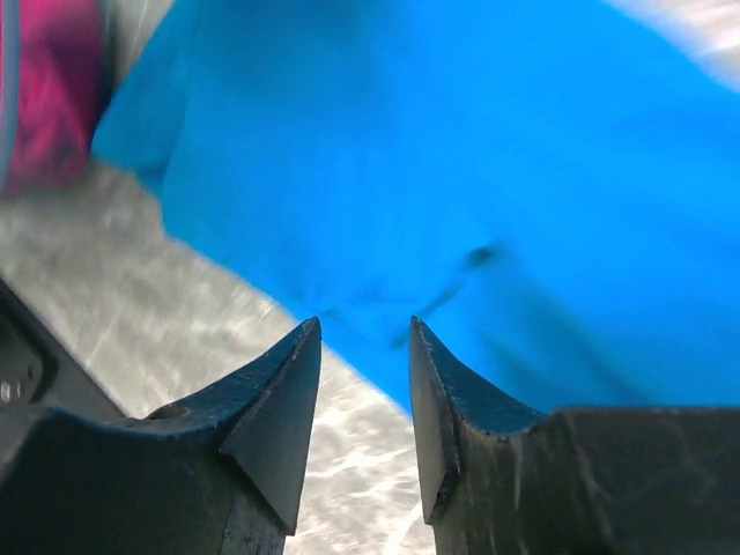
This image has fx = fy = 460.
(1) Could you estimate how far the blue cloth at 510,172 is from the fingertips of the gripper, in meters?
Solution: 0.099
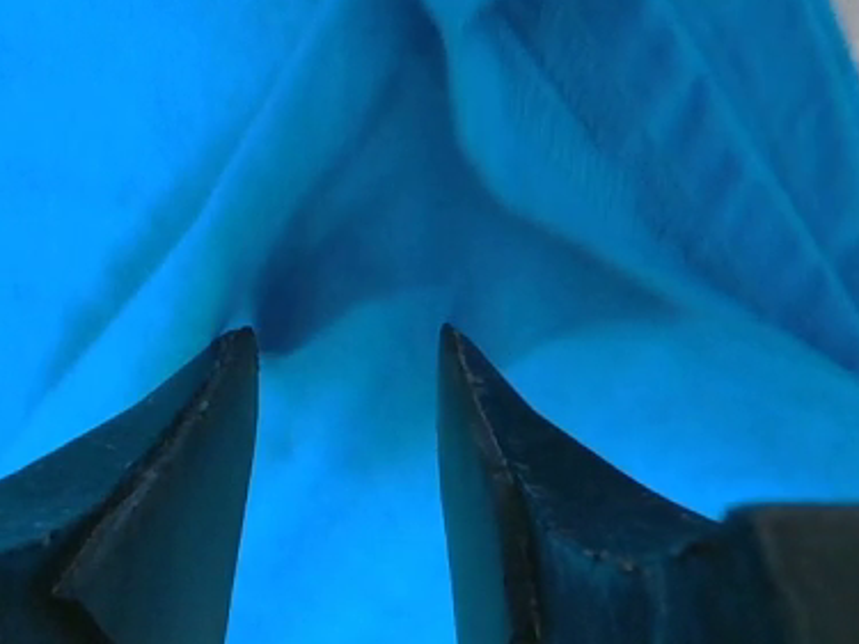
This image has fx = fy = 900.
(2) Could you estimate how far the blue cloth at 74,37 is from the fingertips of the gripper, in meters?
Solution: 0.065
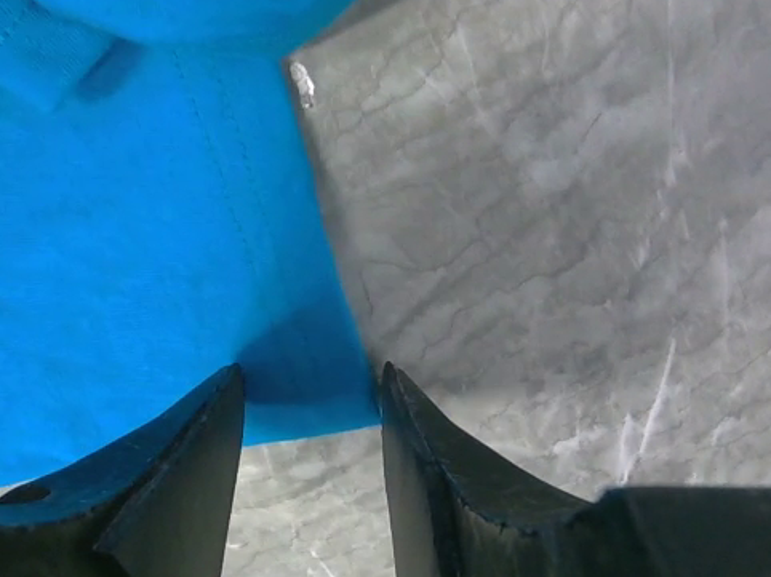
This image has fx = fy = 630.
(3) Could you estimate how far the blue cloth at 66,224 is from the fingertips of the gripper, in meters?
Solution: 0.066
